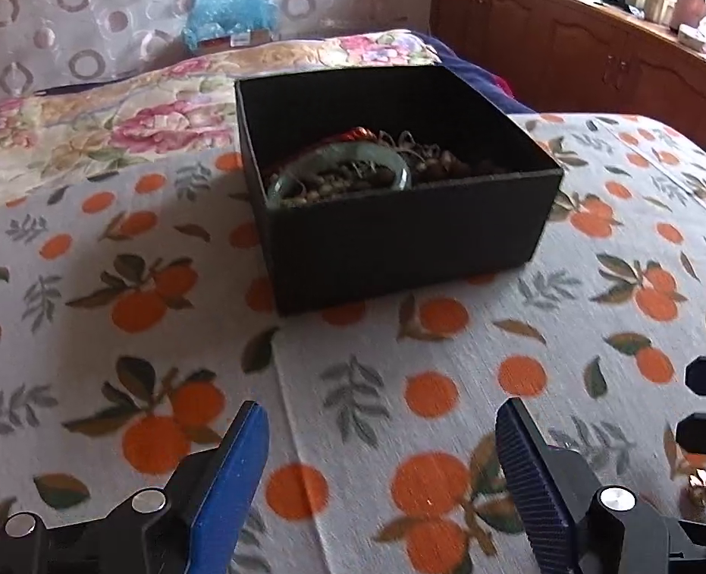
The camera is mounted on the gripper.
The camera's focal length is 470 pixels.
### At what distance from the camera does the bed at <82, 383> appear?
approx. 0.168 meters

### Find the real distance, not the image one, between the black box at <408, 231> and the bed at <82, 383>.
approx. 0.148 meters

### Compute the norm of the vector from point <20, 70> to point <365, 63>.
approx. 1.476 meters

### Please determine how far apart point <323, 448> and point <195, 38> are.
approx. 1.903 meters

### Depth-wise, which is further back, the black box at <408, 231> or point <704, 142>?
point <704, 142>

